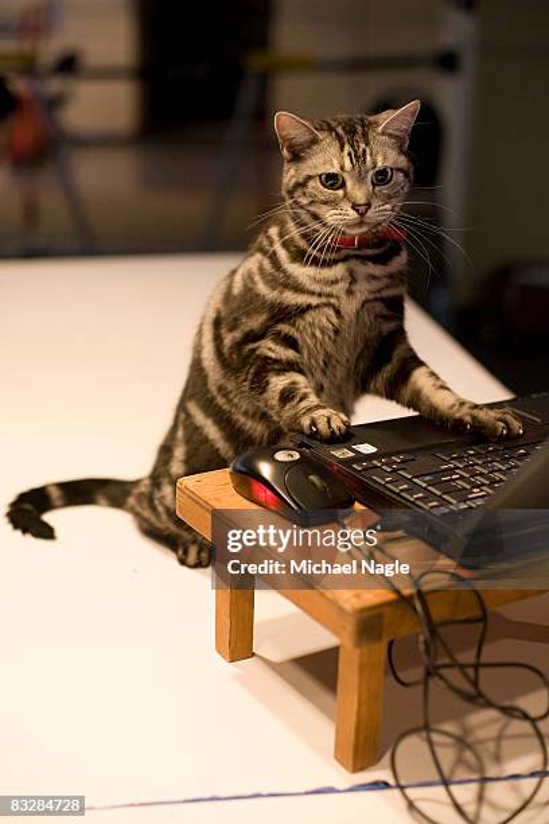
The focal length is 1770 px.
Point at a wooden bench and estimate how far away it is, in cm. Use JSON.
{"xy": [333, 613], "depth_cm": 132.5}
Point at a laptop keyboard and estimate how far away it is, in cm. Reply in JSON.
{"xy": [447, 474], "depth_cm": 145.7}
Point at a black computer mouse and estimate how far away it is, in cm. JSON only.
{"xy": [288, 482], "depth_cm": 141.8}
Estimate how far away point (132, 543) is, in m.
1.76
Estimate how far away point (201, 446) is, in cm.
170.0
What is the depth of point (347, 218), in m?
1.58
